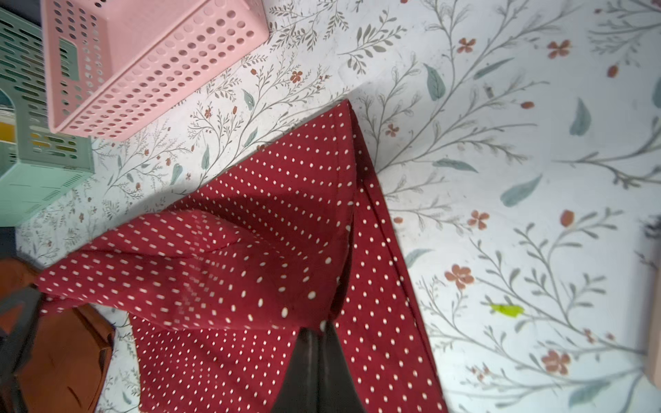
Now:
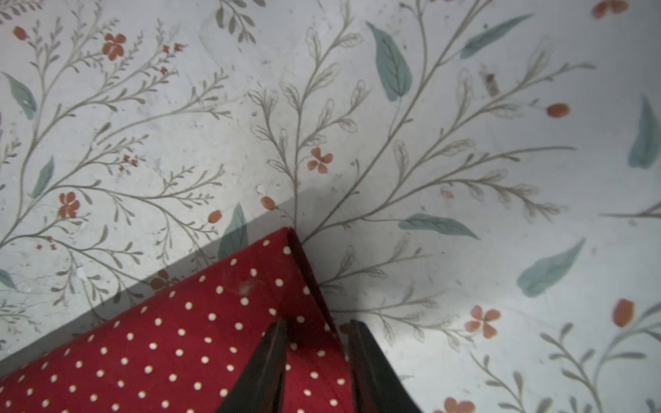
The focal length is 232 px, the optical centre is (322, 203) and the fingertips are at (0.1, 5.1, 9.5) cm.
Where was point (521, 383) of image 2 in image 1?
[500, 258]
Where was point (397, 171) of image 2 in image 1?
[433, 136]
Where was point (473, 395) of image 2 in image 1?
[470, 264]
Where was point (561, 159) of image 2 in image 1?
[528, 130]
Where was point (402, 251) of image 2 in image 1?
[433, 178]
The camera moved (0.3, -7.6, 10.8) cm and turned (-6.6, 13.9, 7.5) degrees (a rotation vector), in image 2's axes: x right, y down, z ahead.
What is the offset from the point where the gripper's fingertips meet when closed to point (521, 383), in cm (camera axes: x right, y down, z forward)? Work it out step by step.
Same point in image 1: (500, 258)
Lens distortion: small
Without the rotation = (500, 258) rotated by (6.6, -13.9, -7.5) degrees = (425, 208)
Shift in y = 208 - 383 = -175 px
Pixels from centre = 208 - 203 = 5 px
Depth = (focal length · move down - pixels from centre · move ahead) / shift = (232 · (-7.6) - 5 · 10.8) / (-175) = (-1763.2 - 54) / (-175) = -1817.2 / (-175) = 10.4 cm
Right of the camera ≈ 9.0 cm
Down from the camera ≈ 7.6 cm
From the fingertips = (right, down, depth) - fingertips = (9.0, 7.6, 10.4) - (0.1, 5.1, 9.5) = (8.9, 2.5, 0.9) cm
Would closing now pinch that exact spot? no
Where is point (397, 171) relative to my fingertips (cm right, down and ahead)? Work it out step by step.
Same point in image 1: (433, 136)
Lens distortion: small, but non-square pixels can throw off triangulation
Depth ≈ 11.0 cm
Right of the camera = (x - centre x) · depth / focal length = (397 - 322) · 11.0 / 232 = 3.6 cm
Down from the camera = (y - centre y) · depth / focal length = (171 - 203) · 11.0 / 232 = -1.5 cm
From the fingertips = (right, down, depth) - fingertips = (3.6, -1.5, 11.0) - (0.1, 5.1, 9.5) = (3.5, -6.6, 1.5) cm
Would closing now pinch that exact spot? no
